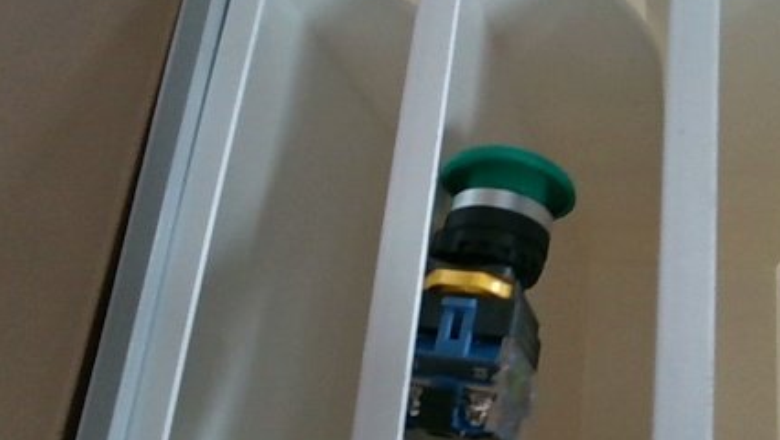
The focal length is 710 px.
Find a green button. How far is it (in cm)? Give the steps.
Location: (484, 301)
Edge pixels: (421, 289), (531, 307)
Size in pixels = sqrt((531 - 421)^2 + (307 - 289)^2) = 111 px
Actual size: about 2.8 cm
Depth = focal length * actual size / size in pixels = 710 * 2.8 / 111 = 17.9 cm
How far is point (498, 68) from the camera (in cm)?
23.5
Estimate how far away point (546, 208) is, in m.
0.187
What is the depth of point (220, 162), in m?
0.200
